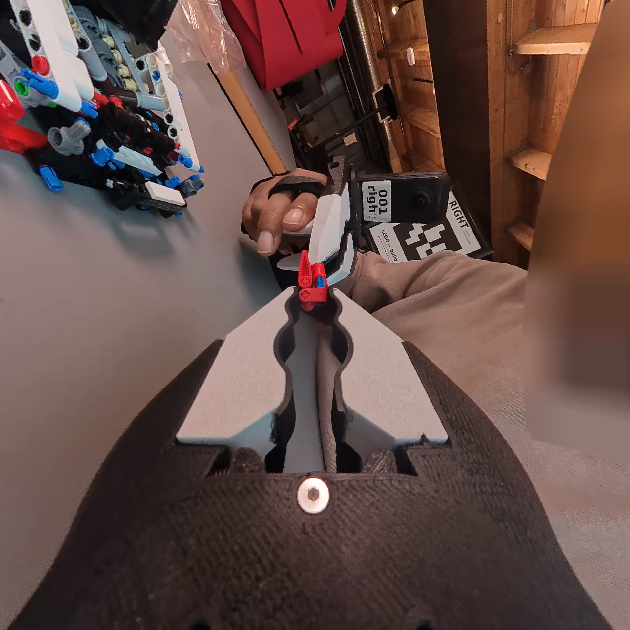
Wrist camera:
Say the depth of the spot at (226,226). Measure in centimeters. 26.5
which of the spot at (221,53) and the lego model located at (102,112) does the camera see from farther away spot at (221,53)
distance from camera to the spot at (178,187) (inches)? 7.2
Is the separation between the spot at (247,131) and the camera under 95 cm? Yes.
